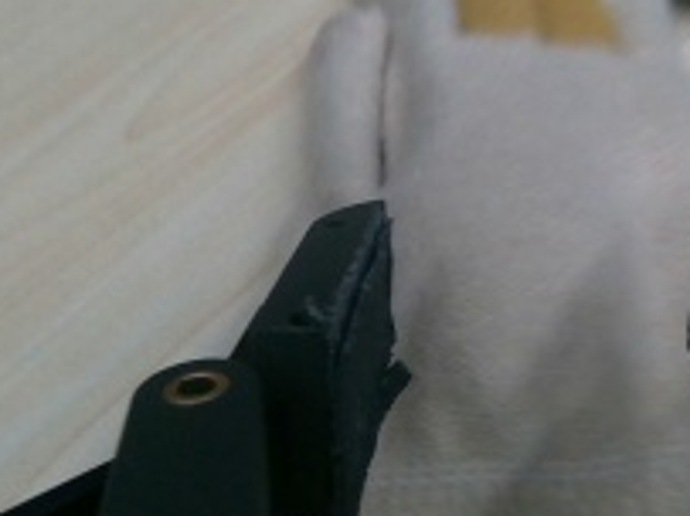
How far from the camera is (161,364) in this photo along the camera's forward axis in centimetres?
15.5

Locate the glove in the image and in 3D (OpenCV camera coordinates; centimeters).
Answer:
[548,317], at (3.4, 1.0, 12.0)

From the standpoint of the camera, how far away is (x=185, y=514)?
0.057 metres

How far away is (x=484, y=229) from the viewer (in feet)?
0.393

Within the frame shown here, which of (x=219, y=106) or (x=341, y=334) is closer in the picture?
(x=341, y=334)

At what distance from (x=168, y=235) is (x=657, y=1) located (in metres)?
0.126

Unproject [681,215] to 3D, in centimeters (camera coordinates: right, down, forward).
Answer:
(5.9, -0.7, 12.1)

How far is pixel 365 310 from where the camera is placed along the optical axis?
0.083m

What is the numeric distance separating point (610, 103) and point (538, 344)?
0.057 meters

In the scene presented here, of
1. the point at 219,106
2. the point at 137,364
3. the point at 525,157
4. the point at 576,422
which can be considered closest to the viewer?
the point at 576,422

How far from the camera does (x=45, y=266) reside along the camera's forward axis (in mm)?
170

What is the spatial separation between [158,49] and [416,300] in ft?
0.394

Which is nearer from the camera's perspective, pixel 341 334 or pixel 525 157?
pixel 341 334

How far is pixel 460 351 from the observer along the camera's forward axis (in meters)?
0.103

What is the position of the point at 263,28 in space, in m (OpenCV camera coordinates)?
(-0.020, -0.059, 0.192)

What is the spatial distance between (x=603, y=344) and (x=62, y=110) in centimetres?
14.2

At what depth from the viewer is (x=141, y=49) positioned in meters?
0.195

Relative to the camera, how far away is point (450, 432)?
0.321 feet
